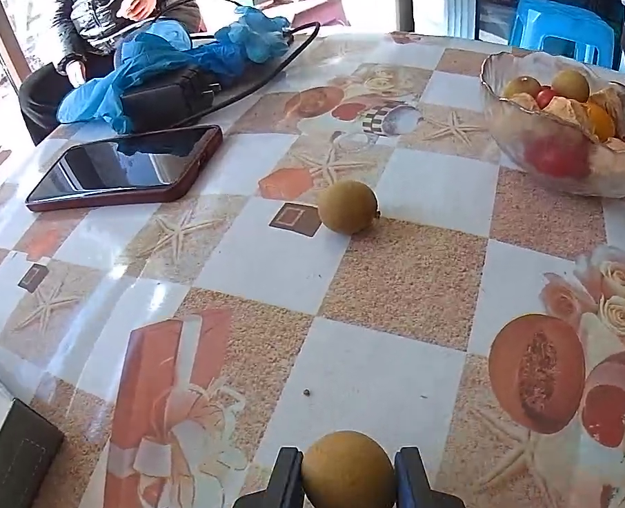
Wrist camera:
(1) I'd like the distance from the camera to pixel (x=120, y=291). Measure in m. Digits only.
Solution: 0.208
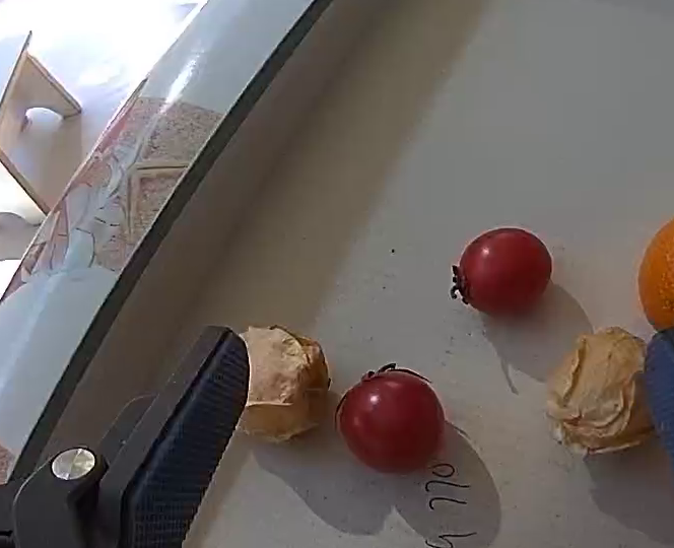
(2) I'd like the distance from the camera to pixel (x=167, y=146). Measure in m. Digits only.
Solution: 0.209
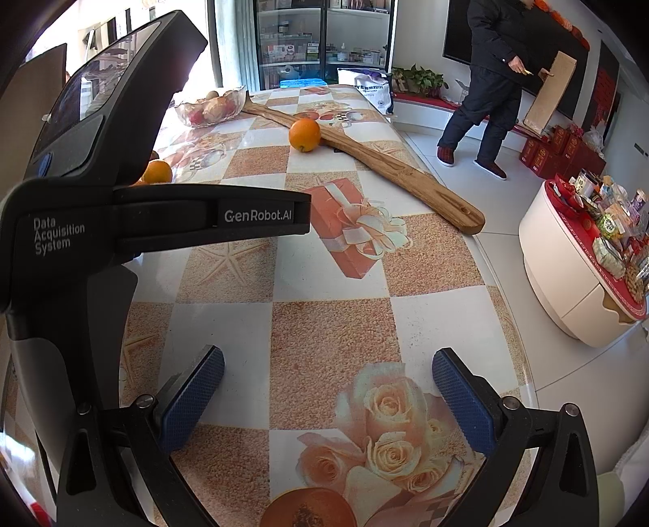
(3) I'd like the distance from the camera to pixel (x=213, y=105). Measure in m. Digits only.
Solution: 0.281
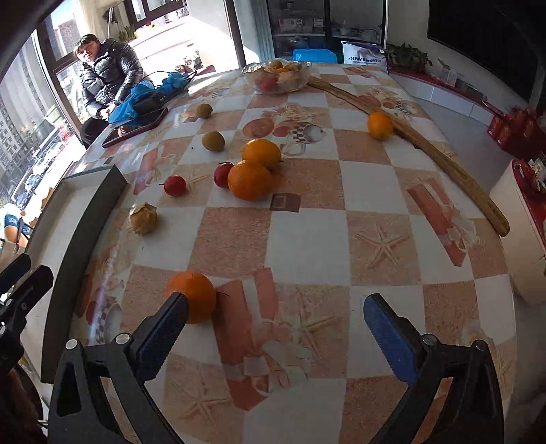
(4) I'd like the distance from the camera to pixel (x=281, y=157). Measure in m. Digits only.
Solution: 0.216
